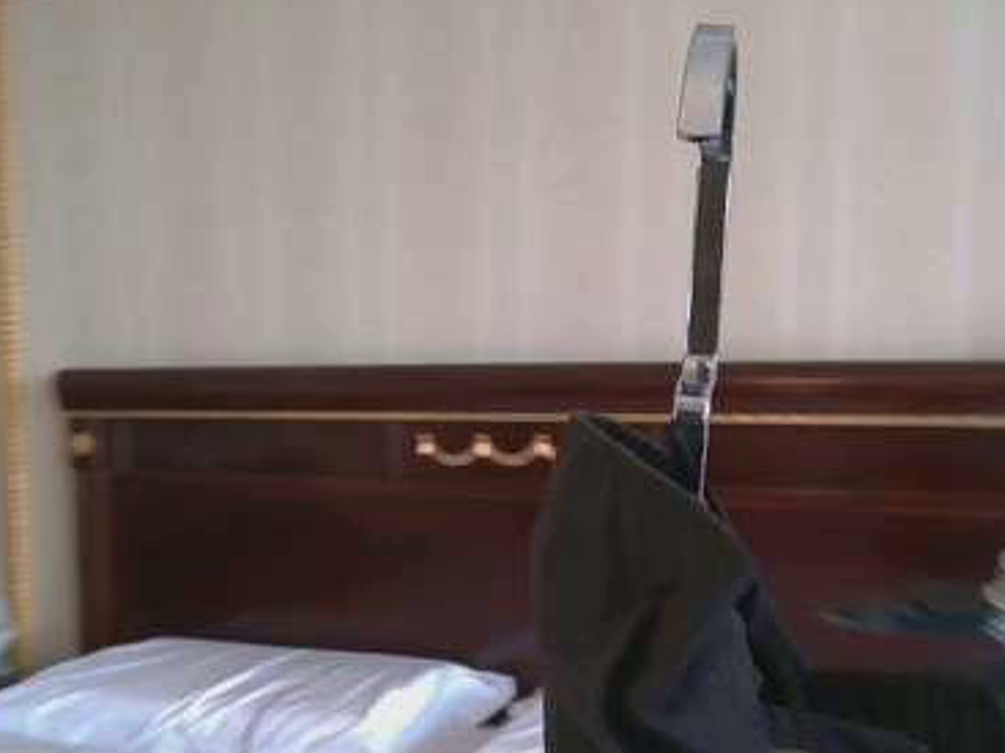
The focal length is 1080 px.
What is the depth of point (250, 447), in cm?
201.7
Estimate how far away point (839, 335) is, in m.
1.724
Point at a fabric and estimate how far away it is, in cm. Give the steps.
Pixel: (212, 705)
Edge pixels: (9, 689), (482, 728)
Apparent span = sqrt((482 - 9)**2 + (728 - 689)**2) = 475 px
True span ~ 78.0 cm
Distance = focal length * true span / apparent span = 1080 * 78.0 / 475 = 177.3 cm
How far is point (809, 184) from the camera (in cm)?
171.9
